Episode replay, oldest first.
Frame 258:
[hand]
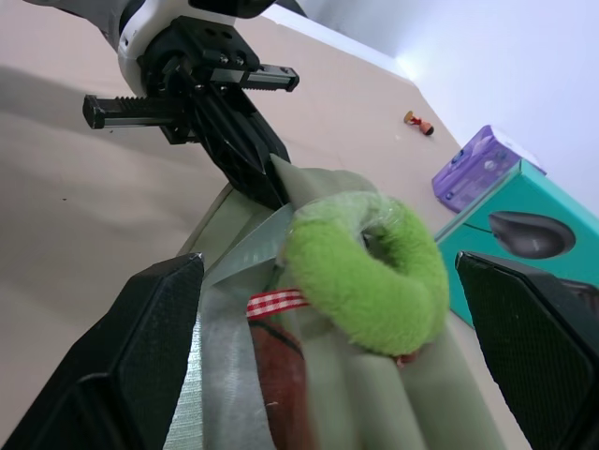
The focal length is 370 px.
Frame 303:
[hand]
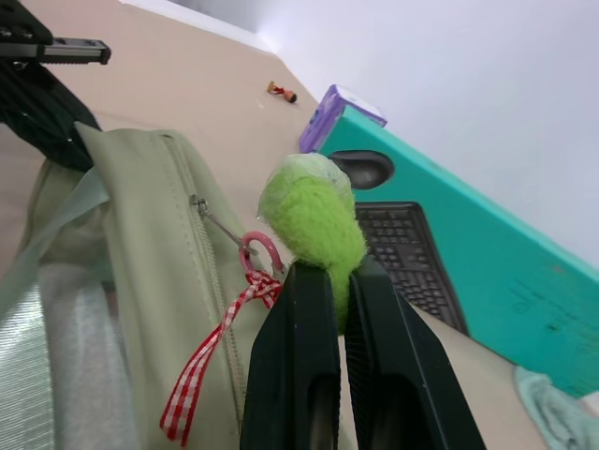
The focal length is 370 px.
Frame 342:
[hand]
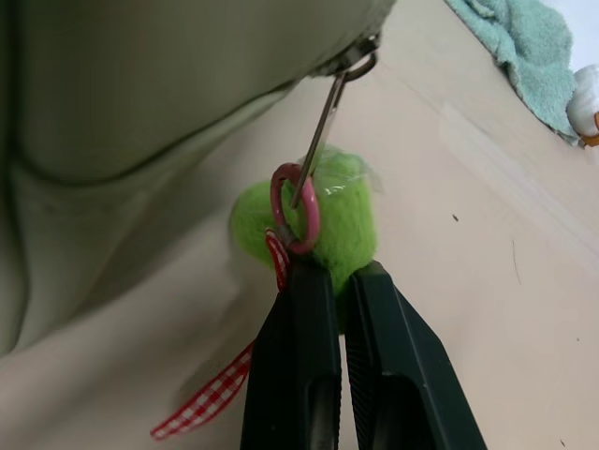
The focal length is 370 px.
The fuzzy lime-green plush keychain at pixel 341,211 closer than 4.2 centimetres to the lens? no
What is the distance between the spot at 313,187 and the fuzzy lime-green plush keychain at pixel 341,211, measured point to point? 0.8 centimetres
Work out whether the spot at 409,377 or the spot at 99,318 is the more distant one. the spot at 99,318
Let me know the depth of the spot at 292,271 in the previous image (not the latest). 8.1 centimetres
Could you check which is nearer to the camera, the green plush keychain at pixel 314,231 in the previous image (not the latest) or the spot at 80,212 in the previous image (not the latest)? the green plush keychain at pixel 314,231 in the previous image (not the latest)
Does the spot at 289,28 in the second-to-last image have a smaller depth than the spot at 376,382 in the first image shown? no
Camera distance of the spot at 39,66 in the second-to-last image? 20.5 centimetres
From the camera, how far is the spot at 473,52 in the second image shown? 61.0 centimetres
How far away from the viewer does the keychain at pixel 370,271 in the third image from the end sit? 11.4 centimetres
